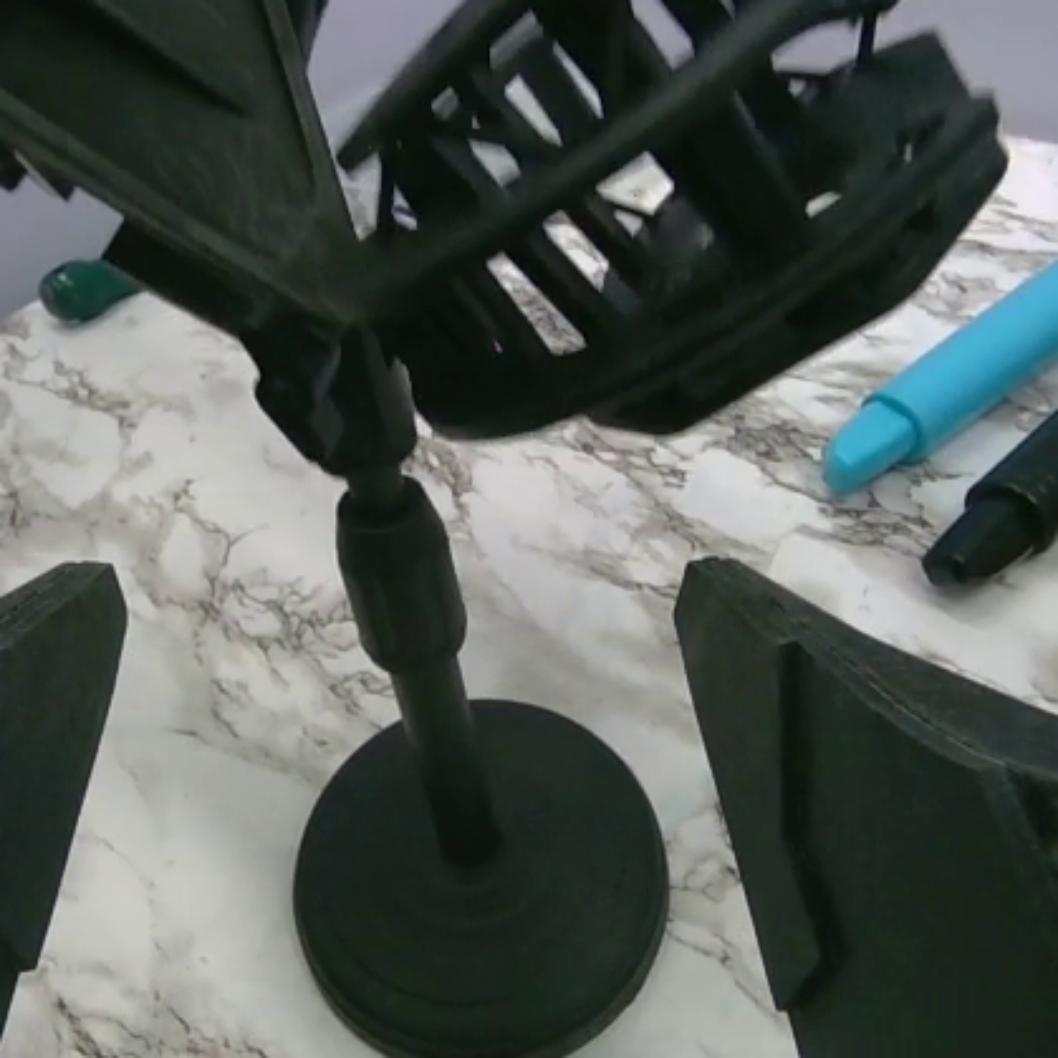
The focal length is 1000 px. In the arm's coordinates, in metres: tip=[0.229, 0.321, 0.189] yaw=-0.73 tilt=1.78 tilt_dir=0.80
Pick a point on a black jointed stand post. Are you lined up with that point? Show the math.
Black jointed stand post: pixel (478, 895)
Going straight down, the gripper lands: below the picture
Gap right in the picture ≈ -0.009 m
Gap up in the picture ≈ 0.037 m
Picture right, in the arm's axes = (cos(yaw), sin(yaw)) = (cos(-0.73), sin(-0.73)) = (0.745, -0.667)
Picture up, in the arm's axes = (-sin(yaw), cos(yaw)) = (0.667, 0.745)
Move = gap right × picture right + gap up × picture up = -0.009 × (0.745, -0.667) + 0.037 × (0.667, 0.745) = (0.018, 0.034) m
New position = tip + move = (0.229, 0.321) + (0.018, 0.034) = (0.247, 0.355) m
Length of the move = √(0.018² + 0.034²) = 0.038 m
Lined up (within 0.02 m)? 0.038 ≥ 0.02, so no
